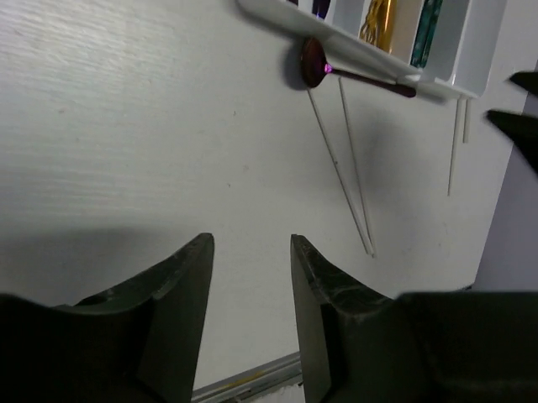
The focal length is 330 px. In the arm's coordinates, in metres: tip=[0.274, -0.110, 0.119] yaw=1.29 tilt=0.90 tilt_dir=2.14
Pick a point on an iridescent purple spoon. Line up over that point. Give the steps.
Iridescent purple spoon: pixel (314, 66)
Spot straight below the gripper: (157, 198)
Offset right in the picture: about 0.128 m
Offset up in the picture: about 0.094 m
Picture right, in the arm's axes = (cos(yaw), sin(yaw)) = (cos(1.29), sin(1.29)) = (0.277, 0.961)
Picture up, in the arm's axes = (-sin(yaw), cos(yaw)) = (-0.961, 0.277)
Move = offset right * picture right + offset up * picture up = 0.128 * (0.277, 0.961) + 0.094 * (-0.961, 0.277) = (-0.055, 0.149) m
Goal = tip + move = (0.274, -0.110) + (-0.055, 0.149) = (0.219, 0.039) m
Distance to move = sqrt((-0.055)^2 + 0.149^2) = 0.159 m
Already lined up (within 0.02 m)? 0.159 >= 0.02, so no
